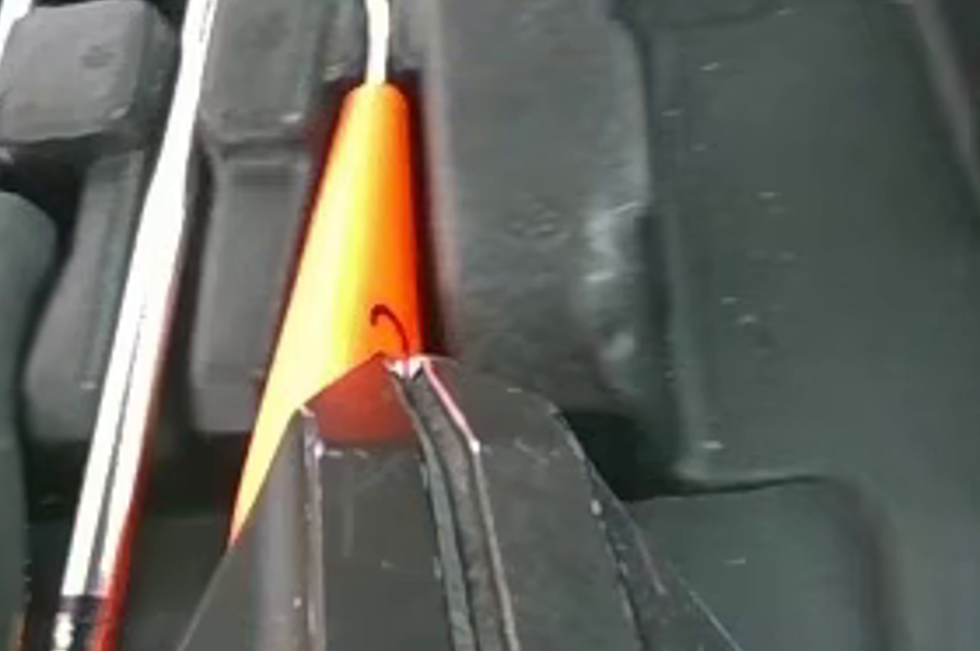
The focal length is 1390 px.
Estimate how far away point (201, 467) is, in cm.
12.5
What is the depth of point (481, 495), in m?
0.072
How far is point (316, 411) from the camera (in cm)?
8.3
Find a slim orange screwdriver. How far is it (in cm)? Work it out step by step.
Position in the image: (355, 246)
Edges: (302, 250), (421, 281)
Apparent span = sqrt((421 - 302)**2 + (281 - 250)**2) = 123 px
Actual span ~ 1.1 cm
Distance from the camera = focal length * actual span / apparent span = 1390 * 1.1 / 123 = 12.4 cm
